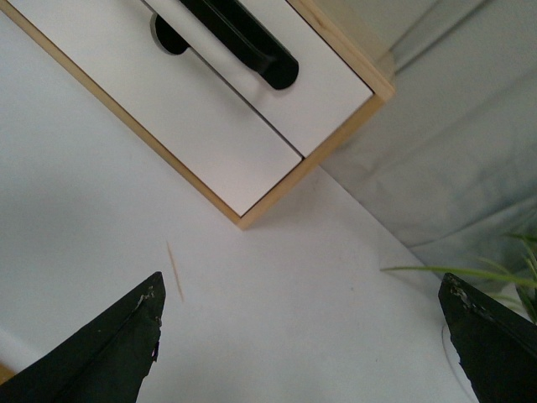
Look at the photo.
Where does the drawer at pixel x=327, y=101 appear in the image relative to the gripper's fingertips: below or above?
above
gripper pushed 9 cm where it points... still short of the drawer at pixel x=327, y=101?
yes
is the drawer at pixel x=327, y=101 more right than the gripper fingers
yes
